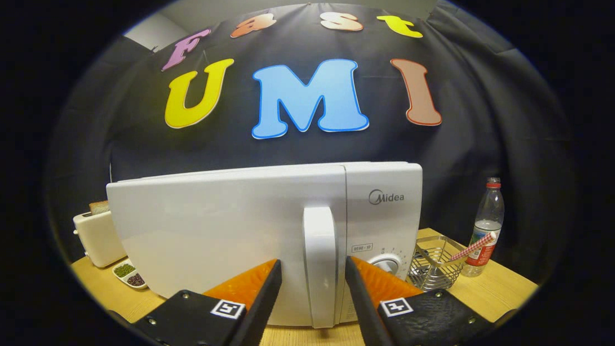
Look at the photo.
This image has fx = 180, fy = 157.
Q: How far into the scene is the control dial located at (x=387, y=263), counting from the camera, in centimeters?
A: Close to 13.0cm.
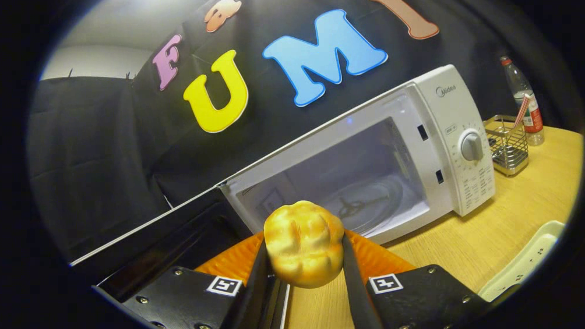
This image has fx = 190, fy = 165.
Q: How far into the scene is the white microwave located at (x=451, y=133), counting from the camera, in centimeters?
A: Close to 16.6cm.
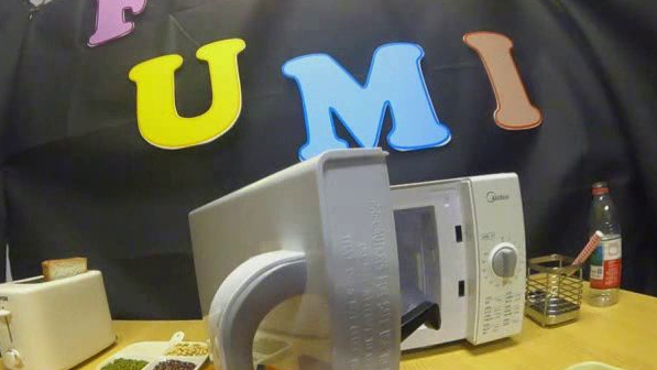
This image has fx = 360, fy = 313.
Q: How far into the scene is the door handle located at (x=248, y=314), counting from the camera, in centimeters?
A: Close to 10.9cm.
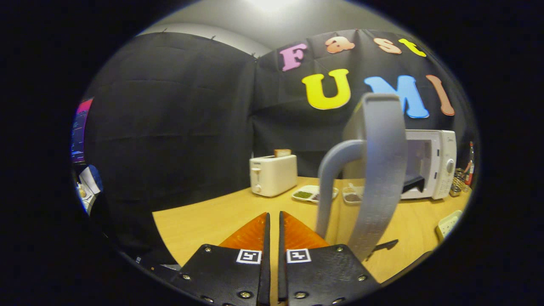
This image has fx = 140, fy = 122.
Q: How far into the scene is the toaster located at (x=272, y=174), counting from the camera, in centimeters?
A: Close to 49.8cm.
